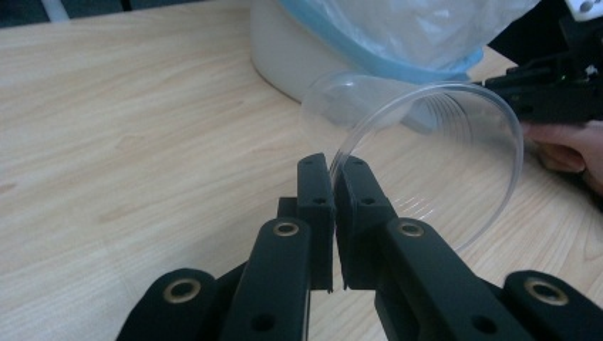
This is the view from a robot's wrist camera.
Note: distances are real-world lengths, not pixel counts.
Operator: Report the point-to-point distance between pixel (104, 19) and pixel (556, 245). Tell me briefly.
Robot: Best guess: 487 mm.
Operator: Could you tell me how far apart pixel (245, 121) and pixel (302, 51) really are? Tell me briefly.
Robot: I get 77 mm.
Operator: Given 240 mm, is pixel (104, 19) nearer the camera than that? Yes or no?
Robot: No.
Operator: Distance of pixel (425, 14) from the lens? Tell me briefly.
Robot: 197 mm from the camera.
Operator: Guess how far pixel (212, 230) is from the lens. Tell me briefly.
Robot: The camera is 206 mm from pixel (212, 230).
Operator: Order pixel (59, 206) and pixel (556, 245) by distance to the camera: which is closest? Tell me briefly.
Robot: pixel (59, 206)
